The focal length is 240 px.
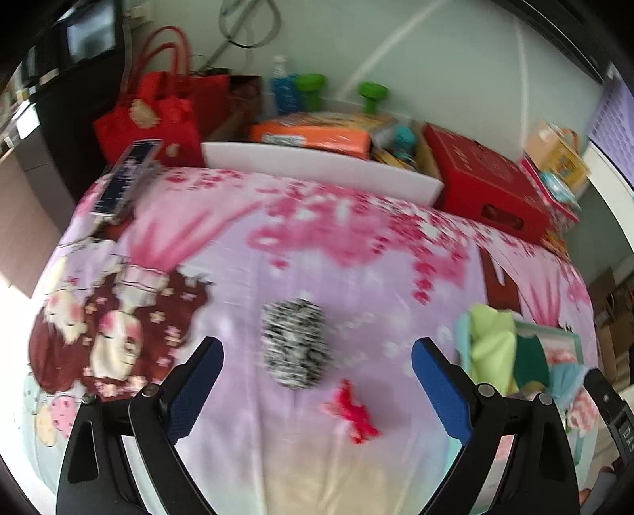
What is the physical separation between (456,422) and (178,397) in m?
0.10

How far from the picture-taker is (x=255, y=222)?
301 millimetres

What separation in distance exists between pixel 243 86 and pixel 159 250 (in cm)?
42.2

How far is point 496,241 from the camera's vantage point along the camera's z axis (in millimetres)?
339

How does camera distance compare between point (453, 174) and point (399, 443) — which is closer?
point (399, 443)

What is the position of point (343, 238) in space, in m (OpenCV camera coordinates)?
(0.034, -0.043, 0.303)

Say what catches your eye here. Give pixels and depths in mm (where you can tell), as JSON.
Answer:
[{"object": "pink printed cloth", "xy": [357, 254], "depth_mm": 292}, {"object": "black-and-white scrunchie", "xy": [295, 343], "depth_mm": 188}, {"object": "small red hair tie", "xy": [353, 412]}]

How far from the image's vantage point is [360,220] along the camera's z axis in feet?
1.06

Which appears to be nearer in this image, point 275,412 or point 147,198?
point 275,412

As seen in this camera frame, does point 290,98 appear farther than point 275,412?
Yes

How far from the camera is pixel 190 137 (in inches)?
13.34

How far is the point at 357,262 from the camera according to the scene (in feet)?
0.94

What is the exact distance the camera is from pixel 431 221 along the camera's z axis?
0.34 meters

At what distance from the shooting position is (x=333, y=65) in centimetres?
43.7

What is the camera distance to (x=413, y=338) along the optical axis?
24.1 cm

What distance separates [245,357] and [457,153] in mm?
542

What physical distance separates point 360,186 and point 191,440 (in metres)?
0.41

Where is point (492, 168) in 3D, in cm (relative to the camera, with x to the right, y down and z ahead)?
(41.8, -24.7, 42.5)
